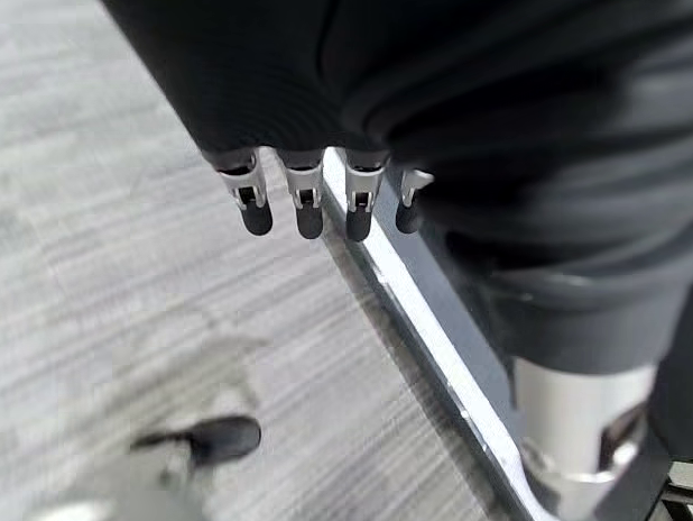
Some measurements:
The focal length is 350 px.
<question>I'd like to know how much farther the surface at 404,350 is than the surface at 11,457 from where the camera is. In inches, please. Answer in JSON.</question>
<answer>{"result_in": 8.4}</answer>
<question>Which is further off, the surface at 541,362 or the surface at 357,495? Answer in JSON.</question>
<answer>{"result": "surface at 357,495"}</answer>
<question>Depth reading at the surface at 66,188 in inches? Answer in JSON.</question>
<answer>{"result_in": 23.3}</answer>
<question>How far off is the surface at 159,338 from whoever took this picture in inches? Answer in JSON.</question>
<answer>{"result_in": 22.0}</answer>
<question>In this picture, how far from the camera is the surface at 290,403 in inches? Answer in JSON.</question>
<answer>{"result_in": 23.0}</answer>
